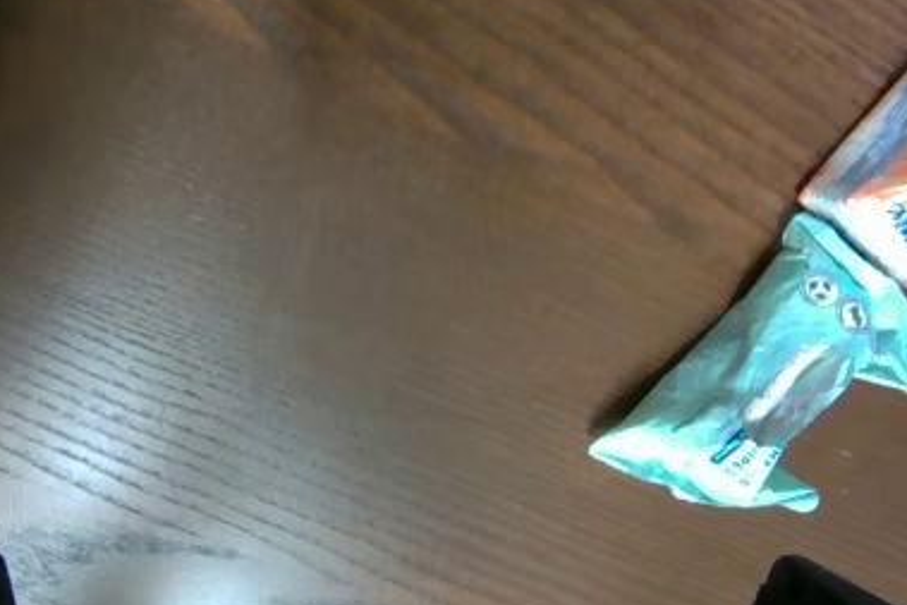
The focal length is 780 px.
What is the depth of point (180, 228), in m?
0.282
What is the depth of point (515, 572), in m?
0.329
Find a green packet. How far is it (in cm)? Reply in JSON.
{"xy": [822, 326], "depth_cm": 28.4}
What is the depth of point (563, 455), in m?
0.320
